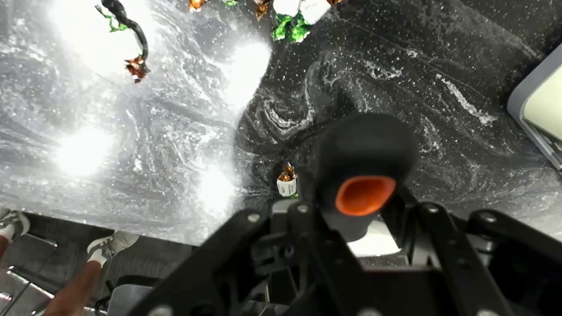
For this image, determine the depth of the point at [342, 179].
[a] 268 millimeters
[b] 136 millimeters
b
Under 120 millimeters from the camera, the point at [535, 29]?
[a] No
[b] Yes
a
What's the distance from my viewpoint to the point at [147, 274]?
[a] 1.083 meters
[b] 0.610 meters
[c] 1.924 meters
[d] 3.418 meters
c
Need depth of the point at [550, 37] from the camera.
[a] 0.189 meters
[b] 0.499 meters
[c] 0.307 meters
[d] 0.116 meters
c
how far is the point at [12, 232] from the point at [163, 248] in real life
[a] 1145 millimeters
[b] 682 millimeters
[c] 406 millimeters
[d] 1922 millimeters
b
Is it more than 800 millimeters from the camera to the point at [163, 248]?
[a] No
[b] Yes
b
